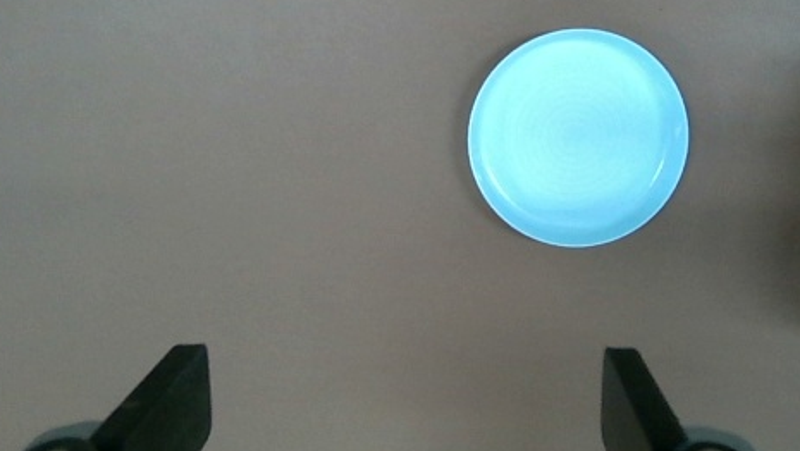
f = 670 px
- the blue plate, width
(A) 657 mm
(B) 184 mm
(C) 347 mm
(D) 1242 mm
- B
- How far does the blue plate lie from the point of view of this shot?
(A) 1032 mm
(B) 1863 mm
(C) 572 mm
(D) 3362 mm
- C
